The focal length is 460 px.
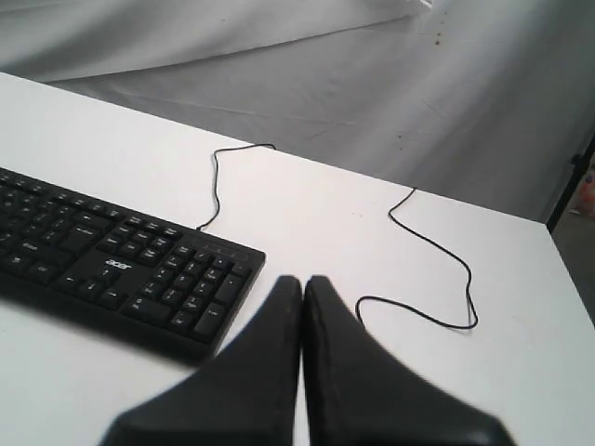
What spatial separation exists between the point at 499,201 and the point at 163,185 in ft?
3.444

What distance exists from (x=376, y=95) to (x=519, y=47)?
354mm

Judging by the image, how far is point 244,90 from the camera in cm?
128.7

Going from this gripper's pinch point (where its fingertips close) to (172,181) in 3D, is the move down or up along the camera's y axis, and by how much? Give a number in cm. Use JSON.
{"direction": "up", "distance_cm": 6.3}

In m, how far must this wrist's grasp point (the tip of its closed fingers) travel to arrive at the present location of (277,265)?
0.359

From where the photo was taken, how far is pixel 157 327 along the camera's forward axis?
1.171 feet

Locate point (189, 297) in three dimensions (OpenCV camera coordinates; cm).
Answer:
(-9.0, 7.8, 38.3)

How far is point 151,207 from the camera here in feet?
1.712

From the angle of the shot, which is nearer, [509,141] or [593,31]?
[593,31]

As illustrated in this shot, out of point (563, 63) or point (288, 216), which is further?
point (563, 63)

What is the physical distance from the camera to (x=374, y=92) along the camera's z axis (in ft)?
4.041

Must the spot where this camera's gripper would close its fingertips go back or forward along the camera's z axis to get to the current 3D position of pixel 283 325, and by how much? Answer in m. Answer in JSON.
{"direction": "back", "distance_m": 0.032}

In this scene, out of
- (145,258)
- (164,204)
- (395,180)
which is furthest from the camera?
(395,180)

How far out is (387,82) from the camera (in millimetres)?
1215

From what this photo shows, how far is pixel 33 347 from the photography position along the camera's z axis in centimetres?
33.8

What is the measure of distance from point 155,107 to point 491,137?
3.119 feet

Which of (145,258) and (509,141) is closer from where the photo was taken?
(145,258)

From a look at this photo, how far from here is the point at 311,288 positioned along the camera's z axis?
108 millimetres

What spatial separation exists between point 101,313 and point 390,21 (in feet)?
3.380

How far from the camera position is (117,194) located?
1.743 feet

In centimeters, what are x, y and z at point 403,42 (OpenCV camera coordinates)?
(27.1, -41.0, 116.4)

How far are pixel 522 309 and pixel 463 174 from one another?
0.855m

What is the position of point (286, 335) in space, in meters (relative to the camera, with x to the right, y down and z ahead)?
(-0.002, 0.024, 0.084)

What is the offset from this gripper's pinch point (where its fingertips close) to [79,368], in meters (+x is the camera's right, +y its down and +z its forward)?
(-0.157, 0.084, 0.211)

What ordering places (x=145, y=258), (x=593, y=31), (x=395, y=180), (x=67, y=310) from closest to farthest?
(x=67, y=310) < (x=145, y=258) < (x=593, y=31) < (x=395, y=180)

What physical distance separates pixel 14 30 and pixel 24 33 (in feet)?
0.093

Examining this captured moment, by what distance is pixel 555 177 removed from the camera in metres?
1.248
